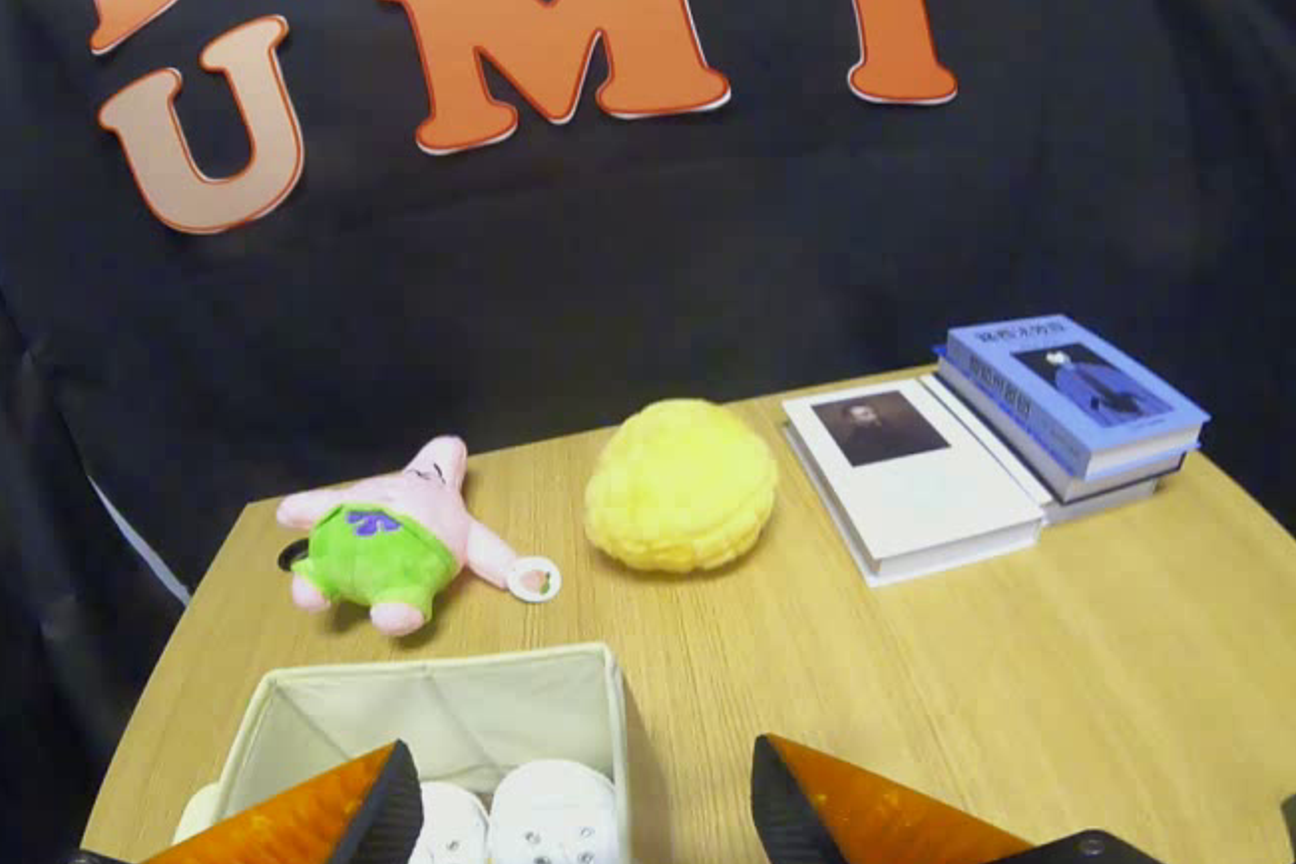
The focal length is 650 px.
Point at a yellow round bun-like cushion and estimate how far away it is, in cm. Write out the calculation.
Pixel: (683, 482)
Edge pixels: (588, 484), (775, 484)
Span in pixels = 775 − 588 = 187 px
True span ≈ 14.7 cm
Distance = focal length × true span / span in pixels = 650 × 14.7 / 187 = 51.1 cm
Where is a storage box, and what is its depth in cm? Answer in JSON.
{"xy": [496, 711], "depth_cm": 32.6}
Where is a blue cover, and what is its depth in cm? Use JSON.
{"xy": [1089, 403], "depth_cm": 44.0}
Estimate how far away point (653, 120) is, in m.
0.62
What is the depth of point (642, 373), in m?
0.81
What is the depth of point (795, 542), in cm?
53.7
